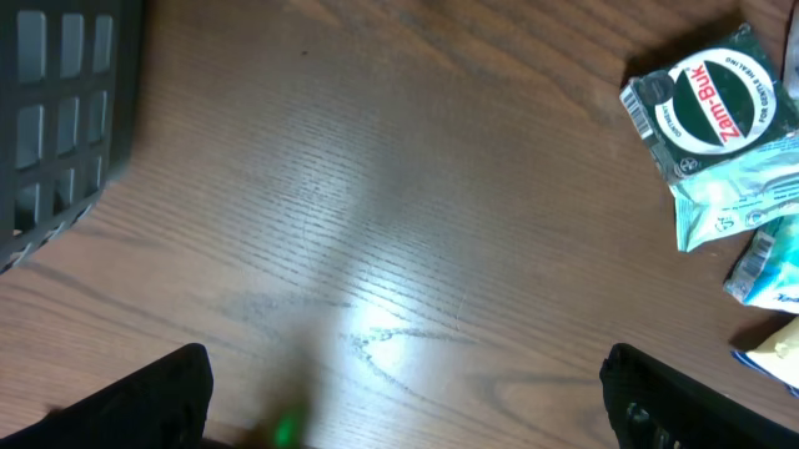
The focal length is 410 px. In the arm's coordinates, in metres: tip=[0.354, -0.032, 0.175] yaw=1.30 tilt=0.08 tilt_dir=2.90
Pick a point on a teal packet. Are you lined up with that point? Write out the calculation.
Teal packet: at (762, 284)
Going straight down, the gripper lands at: (401, 175)
Offset right in the picture ≈ 0.238 m
Offset up in the picture ≈ -0.065 m
Picture right, in the arm's axes = (cos(yaw), sin(yaw)) = (cos(1.30), sin(1.30)) = (0.267, 0.964)
Picture up, in the arm's axes = (-sin(yaw), cos(yaw)) = (-0.964, 0.267)
Move = offset right × picture right + offset up × picture up = 0.238 × (0.267, 0.964) + (-0.065) × (-0.964, 0.267) = (0.126, 0.212) m
Goal = tip + move = (0.354, -0.032) + (0.126, 0.212) = (0.480, 0.180) m
Length of the move = √(0.126² + 0.212²) = 0.247 m
Lined up (within 0.02 m)? 0.247 ≥ 0.02, so no
